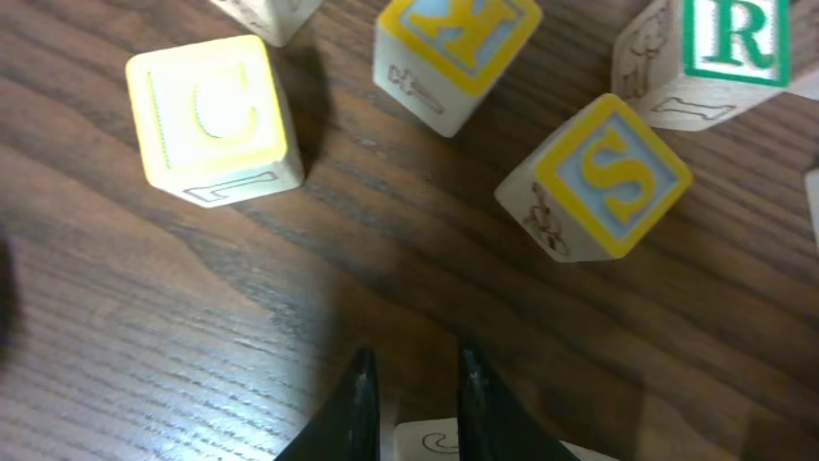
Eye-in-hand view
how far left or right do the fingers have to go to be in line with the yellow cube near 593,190 Right 4.4 cm.
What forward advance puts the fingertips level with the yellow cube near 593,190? Approx. 1.9 cm.
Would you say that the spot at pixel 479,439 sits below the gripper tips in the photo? Yes.
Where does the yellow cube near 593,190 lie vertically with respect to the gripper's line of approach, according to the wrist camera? Up 3.9 cm.
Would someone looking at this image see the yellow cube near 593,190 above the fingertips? Yes.
